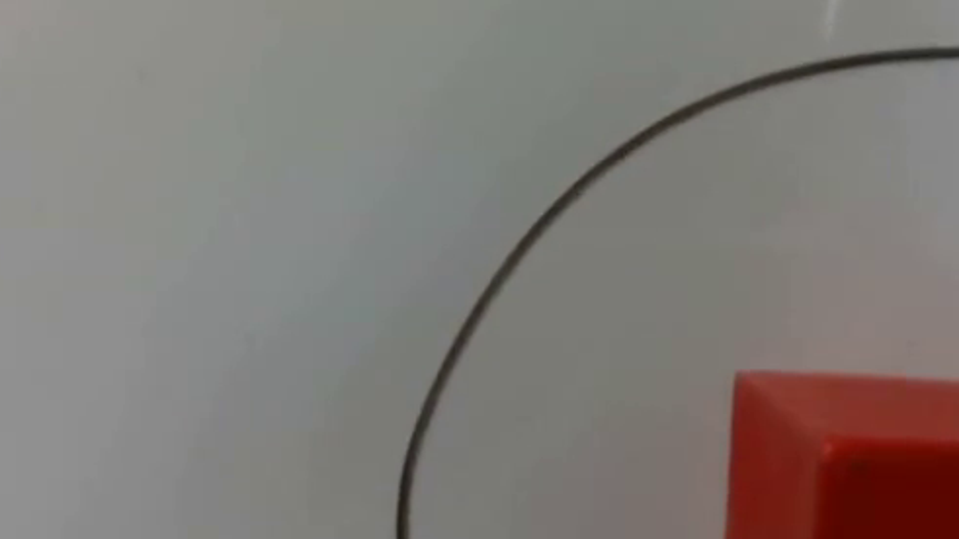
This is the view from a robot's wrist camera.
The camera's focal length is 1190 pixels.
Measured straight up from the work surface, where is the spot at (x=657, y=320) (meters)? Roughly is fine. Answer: ~0.00 metres
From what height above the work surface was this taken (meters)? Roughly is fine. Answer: ~0.15 metres
